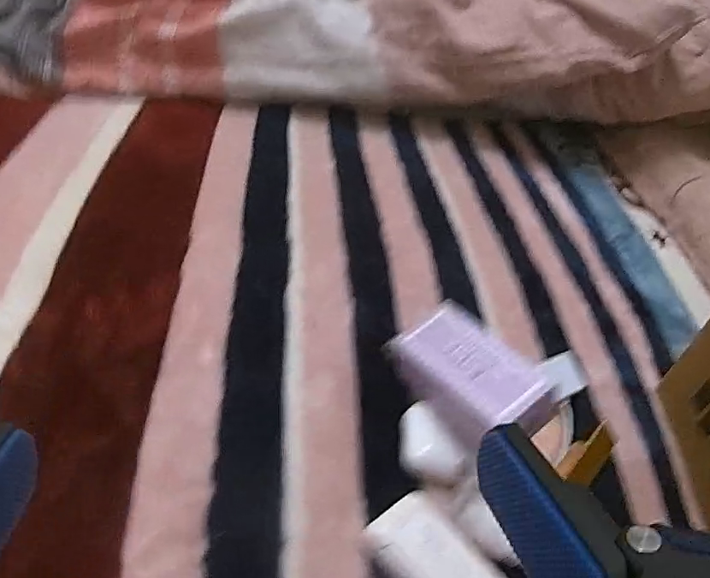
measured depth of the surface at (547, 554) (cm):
8.1
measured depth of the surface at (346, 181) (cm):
42.3
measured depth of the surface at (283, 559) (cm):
19.3
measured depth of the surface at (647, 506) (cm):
26.8
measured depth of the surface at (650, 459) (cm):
29.7
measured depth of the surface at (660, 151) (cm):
59.5
